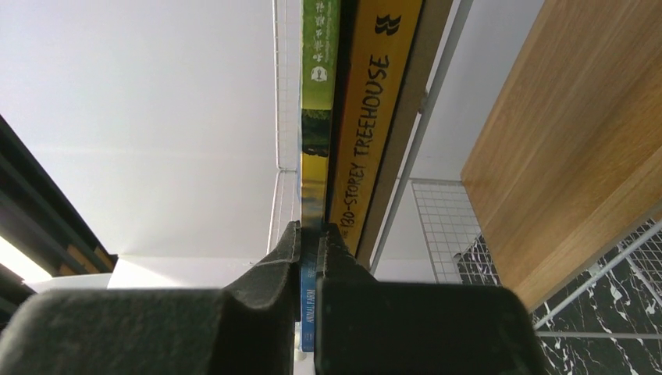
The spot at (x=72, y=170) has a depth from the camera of 68 centimetres.
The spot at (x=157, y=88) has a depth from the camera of 54 centimetres.
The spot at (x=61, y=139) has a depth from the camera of 62 centimetres.
